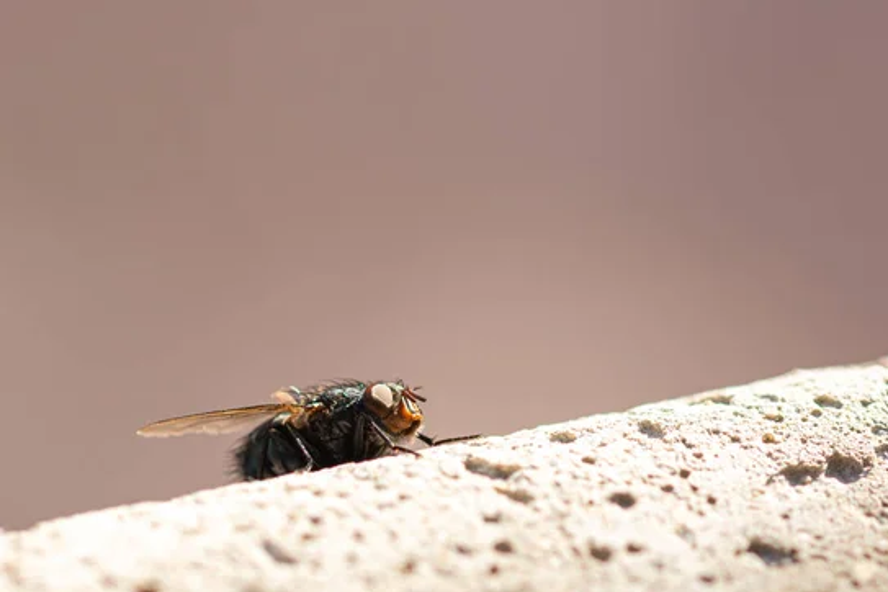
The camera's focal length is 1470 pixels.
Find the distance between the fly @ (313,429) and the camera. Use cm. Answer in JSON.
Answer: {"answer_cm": 7.6}
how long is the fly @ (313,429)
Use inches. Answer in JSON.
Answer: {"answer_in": 0.7}
